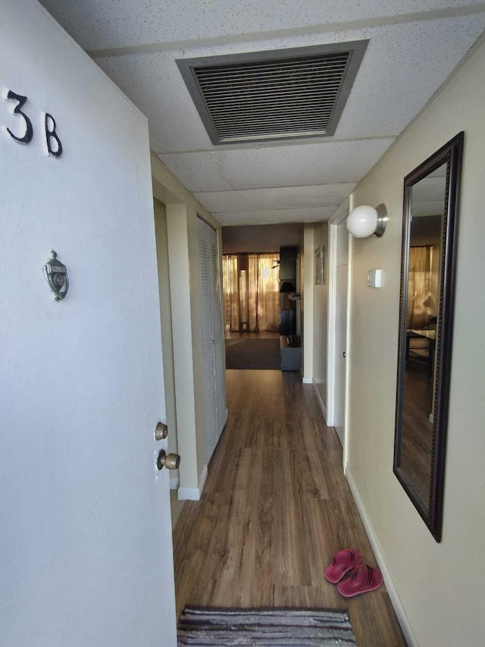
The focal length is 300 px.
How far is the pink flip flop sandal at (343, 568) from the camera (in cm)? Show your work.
Edges: (326, 579), (357, 551)
Actual size ≈ 21.5 cm
Apparent size = sqrt((357 - 326)^2 + (579 - 551)^2) = 42 px
Distance from the camera = focal length * actual size / apparent size = 300 * 21.5 / 42 = 153.6 cm
